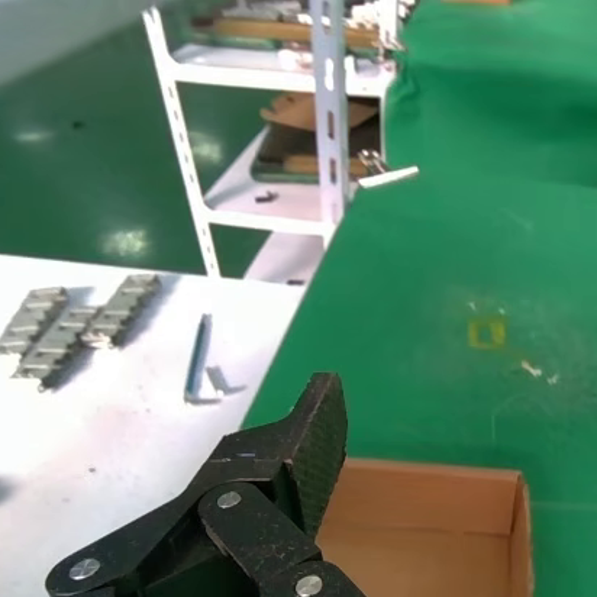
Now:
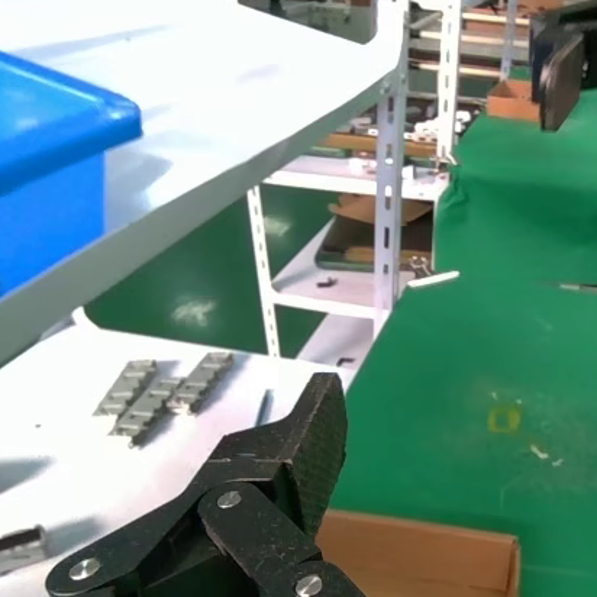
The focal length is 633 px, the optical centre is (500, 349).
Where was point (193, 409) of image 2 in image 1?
[115, 342]
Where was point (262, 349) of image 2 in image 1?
[198, 271]
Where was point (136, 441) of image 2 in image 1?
[48, 383]
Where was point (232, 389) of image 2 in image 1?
[161, 315]
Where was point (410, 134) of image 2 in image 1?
[348, 20]
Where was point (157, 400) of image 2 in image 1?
[69, 334]
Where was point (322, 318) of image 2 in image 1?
[265, 236]
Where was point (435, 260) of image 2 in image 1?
[387, 156]
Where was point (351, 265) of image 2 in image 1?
[292, 177]
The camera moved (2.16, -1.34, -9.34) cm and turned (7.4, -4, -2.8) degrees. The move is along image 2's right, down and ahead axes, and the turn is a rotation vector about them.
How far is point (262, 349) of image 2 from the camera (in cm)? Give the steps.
Match in image 1: (198, 271)
Lens distortion: small
With the camera's turn undone = (198, 271) rotated by (-7.4, 4, 2.8) degrees = (255, 341)
Disparity in y = 341 - 349 = -8 px, too small to triangulate
Estimated depth ≈ 196.9 cm
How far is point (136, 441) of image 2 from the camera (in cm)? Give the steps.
Match in image 1: (48, 383)
Lens distortion: small
With the camera's turn undone = (48, 383) rotated by (-7.4, 4, 2.8) degrees = (103, 442)
Disparity in x = 103 - 136 = -33 px
Pixels from centre = 103 - 500 = -397 px
Depth = (focal length × move right - pixels from centre × move ahead) / disparity = (633 × 2.16 - (-397) × (-9.34)) / (-33) = (1367.28 - 3707.98) / (-33) = -2340.7 / (-33) = 70.9 cm
